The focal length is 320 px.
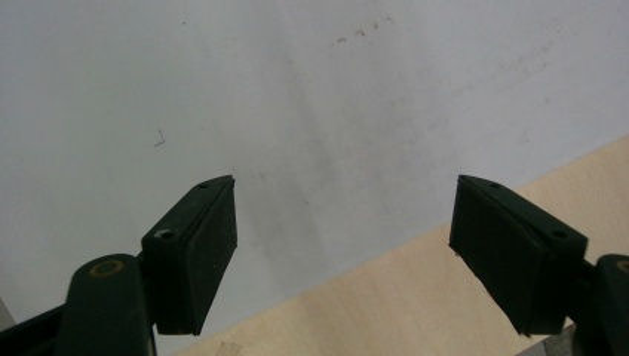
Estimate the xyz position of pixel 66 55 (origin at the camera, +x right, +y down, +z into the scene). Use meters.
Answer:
(-0.117, -0.058, 0.151)

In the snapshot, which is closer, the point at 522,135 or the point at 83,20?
the point at 83,20

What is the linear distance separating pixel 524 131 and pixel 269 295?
17.2cm

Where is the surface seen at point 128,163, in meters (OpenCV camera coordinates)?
(-0.091, -0.007, 0.158)

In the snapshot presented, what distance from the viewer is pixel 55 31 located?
149 millimetres

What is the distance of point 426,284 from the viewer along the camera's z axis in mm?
198

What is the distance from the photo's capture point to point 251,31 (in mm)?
161

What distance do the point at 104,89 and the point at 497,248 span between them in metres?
0.17

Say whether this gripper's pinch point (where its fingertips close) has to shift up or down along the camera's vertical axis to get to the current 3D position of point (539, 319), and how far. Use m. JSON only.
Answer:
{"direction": "down", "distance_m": 0.025}

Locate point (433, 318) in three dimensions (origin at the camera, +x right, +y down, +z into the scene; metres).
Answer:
(0.075, 0.088, 0.201)

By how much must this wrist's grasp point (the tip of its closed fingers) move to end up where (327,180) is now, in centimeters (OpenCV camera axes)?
(-0.2, -0.5, 5.9)

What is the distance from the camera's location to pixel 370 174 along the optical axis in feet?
0.57

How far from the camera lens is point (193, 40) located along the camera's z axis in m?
0.16

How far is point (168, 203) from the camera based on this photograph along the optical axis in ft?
0.53

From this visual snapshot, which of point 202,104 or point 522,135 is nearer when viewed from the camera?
point 202,104

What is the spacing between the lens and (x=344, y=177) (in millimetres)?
173

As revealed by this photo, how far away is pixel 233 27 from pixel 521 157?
17.5 cm

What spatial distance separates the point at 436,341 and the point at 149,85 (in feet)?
0.73

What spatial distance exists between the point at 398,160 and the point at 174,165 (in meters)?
0.12

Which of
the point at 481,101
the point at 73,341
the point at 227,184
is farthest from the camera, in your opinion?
the point at 481,101

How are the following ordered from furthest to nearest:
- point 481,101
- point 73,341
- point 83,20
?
1. point 481,101
2. point 83,20
3. point 73,341

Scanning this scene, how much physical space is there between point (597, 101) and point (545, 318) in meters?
0.19

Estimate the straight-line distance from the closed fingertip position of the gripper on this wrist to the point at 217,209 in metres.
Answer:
0.04

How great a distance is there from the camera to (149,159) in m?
0.16

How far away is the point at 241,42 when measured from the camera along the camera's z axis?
0.16 m

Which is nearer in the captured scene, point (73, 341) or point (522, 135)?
point (73, 341)

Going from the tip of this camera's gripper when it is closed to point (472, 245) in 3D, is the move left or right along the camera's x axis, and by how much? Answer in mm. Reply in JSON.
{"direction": "right", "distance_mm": 37}
